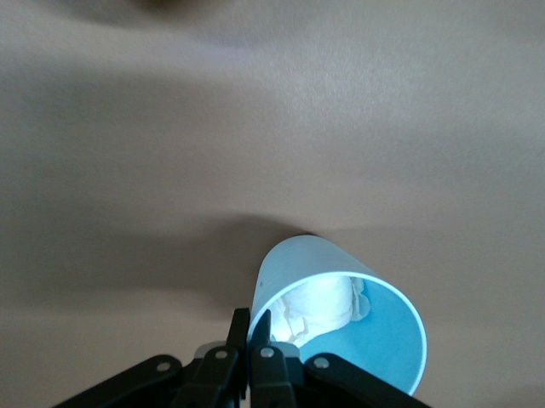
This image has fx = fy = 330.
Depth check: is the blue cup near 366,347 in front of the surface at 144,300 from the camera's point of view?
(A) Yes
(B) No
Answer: A
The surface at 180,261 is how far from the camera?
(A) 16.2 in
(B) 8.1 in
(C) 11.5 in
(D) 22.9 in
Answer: B
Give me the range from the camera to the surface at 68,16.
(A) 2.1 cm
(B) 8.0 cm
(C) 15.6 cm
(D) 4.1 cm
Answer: C
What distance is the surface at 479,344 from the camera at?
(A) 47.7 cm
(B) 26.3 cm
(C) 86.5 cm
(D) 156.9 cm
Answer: B
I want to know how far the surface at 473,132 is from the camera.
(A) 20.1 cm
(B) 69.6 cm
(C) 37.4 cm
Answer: A
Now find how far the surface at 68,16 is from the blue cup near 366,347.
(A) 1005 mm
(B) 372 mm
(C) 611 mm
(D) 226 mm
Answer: D
